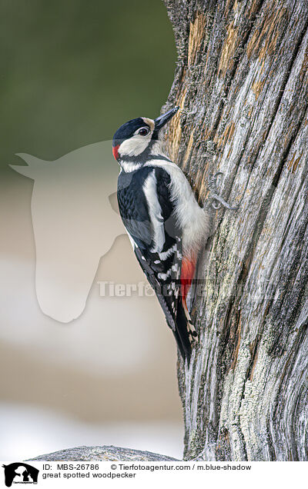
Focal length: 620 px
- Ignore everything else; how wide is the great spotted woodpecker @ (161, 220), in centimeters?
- 8.6 centimeters.
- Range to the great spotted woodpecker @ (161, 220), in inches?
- 20.4 inches.
